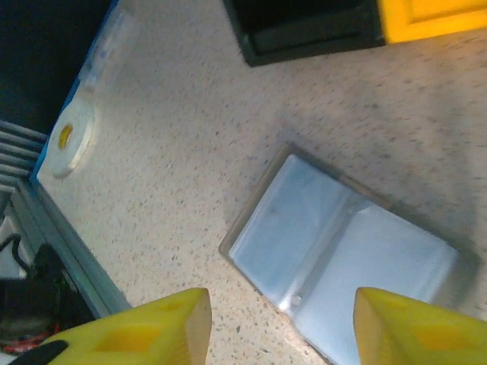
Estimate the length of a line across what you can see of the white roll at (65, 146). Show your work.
Actual size ≈ 12.1 cm
Endpoints: (52, 174), (87, 102)
Size in the image = √((87 − 52)² + (174 − 102)²) = 80 px
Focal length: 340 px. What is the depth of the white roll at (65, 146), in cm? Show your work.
Depth = focal length × actual size ÷ size in the image = 340 × 12.1 ÷ 80 = 51.4 cm
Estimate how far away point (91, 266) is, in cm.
39.6
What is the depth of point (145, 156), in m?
0.390
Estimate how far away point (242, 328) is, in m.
0.252
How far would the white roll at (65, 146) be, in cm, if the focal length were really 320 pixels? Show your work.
Depth = focal length × actual size ÷ size in the image = 320 × 12.1 ÷ 80 = 48.4 cm
